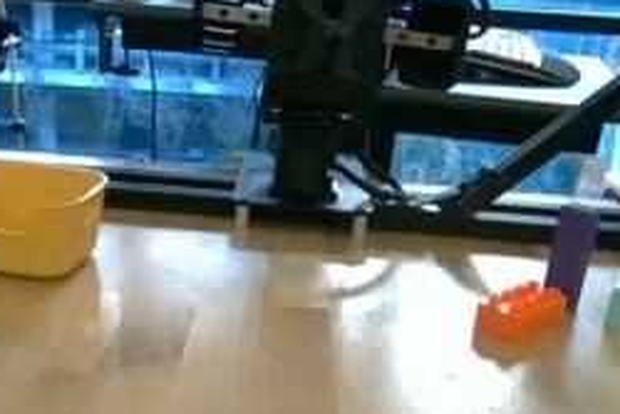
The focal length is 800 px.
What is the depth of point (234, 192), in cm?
75.4
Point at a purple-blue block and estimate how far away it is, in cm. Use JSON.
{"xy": [581, 221], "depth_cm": 59.0}
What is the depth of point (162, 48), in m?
1.21
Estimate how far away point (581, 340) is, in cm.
56.5
